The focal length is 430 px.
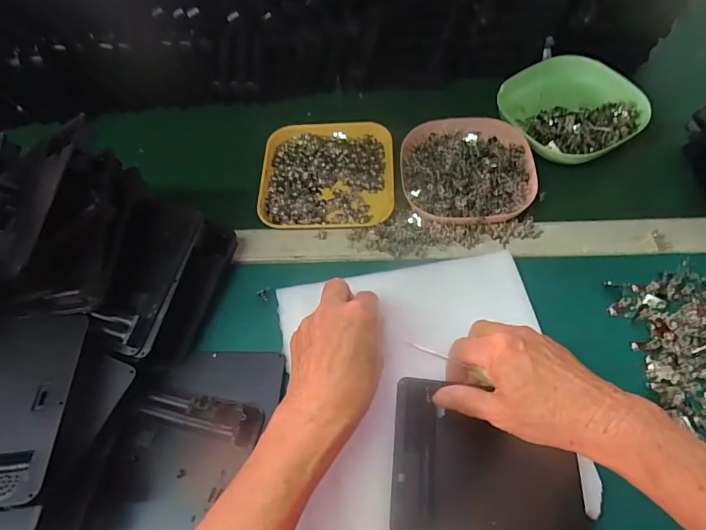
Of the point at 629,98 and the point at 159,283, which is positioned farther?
the point at 629,98

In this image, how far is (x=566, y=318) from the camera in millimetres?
383

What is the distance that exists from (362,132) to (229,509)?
1.337ft

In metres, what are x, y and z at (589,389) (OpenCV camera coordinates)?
(0.147, 0.077, 0.267)

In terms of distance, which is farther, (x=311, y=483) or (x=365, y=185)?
(x=365, y=185)

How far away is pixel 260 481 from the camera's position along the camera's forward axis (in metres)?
0.264

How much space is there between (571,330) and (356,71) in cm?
38.0

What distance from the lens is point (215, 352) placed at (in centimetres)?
38.5

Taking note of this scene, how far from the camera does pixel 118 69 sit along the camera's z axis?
0.528 m

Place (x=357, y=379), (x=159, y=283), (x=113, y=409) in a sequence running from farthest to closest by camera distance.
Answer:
1. (x=159, y=283)
2. (x=113, y=409)
3. (x=357, y=379)

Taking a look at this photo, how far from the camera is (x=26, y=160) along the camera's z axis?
363 millimetres

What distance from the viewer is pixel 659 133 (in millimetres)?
482

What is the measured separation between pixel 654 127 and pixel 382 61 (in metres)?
0.320

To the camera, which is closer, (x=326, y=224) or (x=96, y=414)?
(x=96, y=414)

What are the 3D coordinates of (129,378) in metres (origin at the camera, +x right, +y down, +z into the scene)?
(-0.179, 0.091, 0.342)

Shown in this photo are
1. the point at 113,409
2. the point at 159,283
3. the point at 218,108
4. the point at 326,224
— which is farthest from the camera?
the point at 218,108

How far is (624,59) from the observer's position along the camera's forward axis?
518mm

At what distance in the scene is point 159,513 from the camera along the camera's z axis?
0.338 metres

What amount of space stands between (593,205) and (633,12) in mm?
223

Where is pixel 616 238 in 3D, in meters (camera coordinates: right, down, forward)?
(0.259, -0.026, 0.422)

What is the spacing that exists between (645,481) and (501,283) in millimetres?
195

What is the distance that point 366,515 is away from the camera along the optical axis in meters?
0.318

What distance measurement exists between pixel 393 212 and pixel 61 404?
0.324 meters
